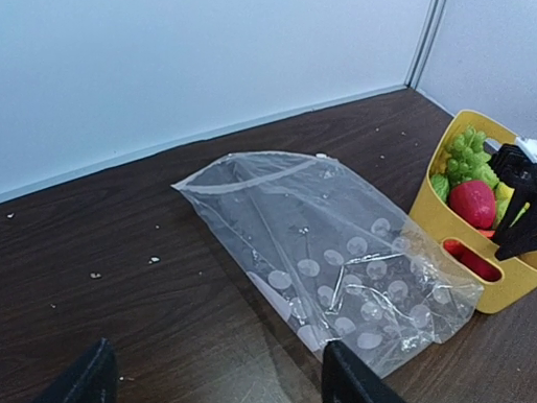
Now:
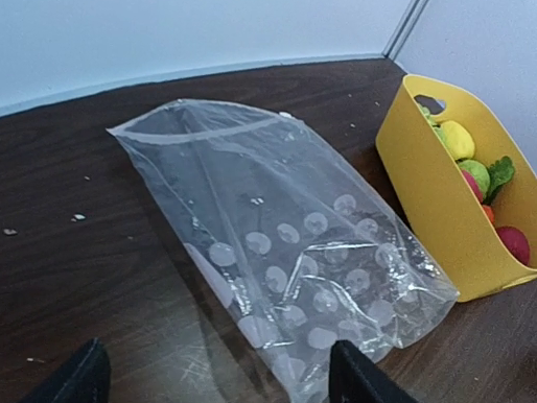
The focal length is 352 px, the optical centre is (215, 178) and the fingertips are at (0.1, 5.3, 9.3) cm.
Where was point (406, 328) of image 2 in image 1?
[442, 324]
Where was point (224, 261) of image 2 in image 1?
[281, 285]
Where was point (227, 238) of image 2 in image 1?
[282, 265]
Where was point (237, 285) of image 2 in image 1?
[294, 302]
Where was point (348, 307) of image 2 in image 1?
[391, 313]
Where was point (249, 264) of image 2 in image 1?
[302, 285]
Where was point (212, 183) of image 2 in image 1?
[266, 221]
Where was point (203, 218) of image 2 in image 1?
[261, 250]
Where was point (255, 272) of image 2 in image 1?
[309, 291]
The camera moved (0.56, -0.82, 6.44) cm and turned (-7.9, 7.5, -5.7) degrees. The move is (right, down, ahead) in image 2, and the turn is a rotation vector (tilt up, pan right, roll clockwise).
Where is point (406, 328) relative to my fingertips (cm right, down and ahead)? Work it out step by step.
Match in image 1: (442, 324)
Lens distortion: too large to triangulate
Depth by eye ≈ 26.4 cm
Right of the camera ≈ 17.2 cm
Down from the camera ≈ 13.4 cm
Offset = (right, down, depth) - fingertips = (17.2, 13.4, 26.4) - (0.1, 5.3, 9.3) = (17.1, 8.1, 17.1) cm
Between the fingers? no
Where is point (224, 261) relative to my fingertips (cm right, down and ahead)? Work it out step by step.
Match in image 1: (281, 285)
Lens distortion: too large to triangulate
Depth by eye ≈ 30.7 cm
Right of the camera ≈ 0.8 cm
Down from the camera ≈ 7.4 cm
Offset = (right, down, depth) - fingertips = (0.8, 7.4, 30.7) - (0.1, 5.3, 9.3) = (0.7, 2.1, 21.4) cm
Between the fingers? no
